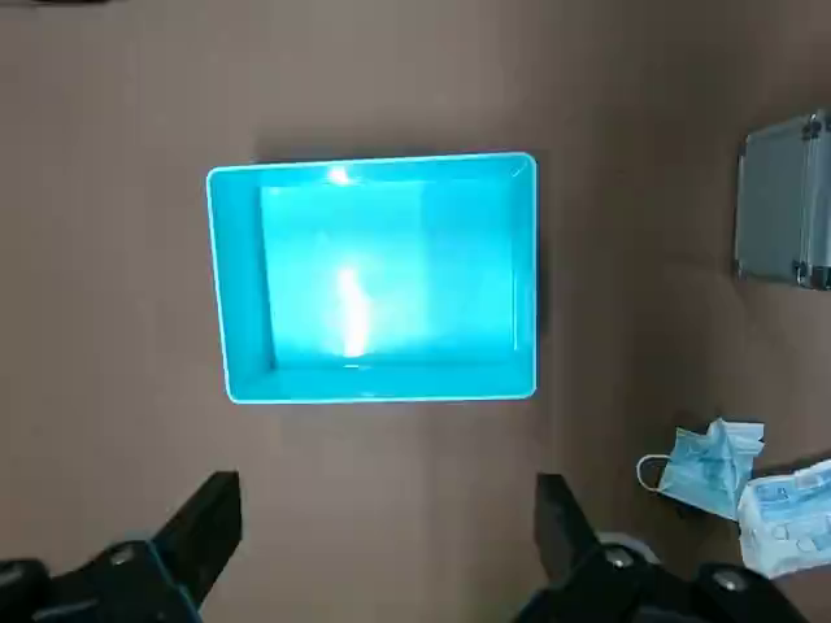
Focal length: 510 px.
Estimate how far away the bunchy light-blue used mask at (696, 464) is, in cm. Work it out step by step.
Physical size ≈ 9.9 cm
Edge pixels: (683, 501), (712, 423)
Size in pixels = √((712 - 683)² + (501 - 423)²) = 83 px
Depth = focal length × physical size / size in pixels = 510 × 9.9 / 83 = 60.8 cm
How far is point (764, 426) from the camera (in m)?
0.604
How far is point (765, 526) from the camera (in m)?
0.612
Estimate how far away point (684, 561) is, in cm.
63.8
